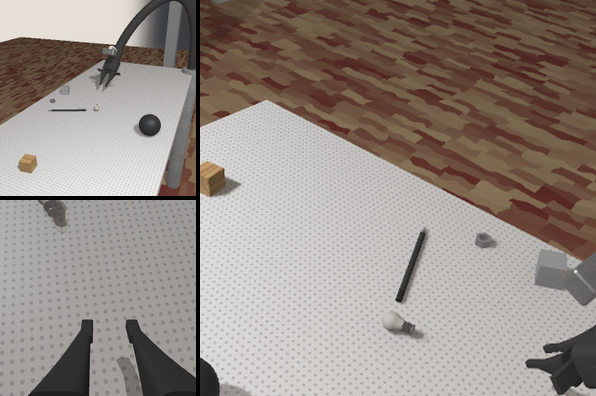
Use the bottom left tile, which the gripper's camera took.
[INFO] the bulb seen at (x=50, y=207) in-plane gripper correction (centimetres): left by 5.4 / up by 6.9
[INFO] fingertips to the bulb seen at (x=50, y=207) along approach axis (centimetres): 10.3
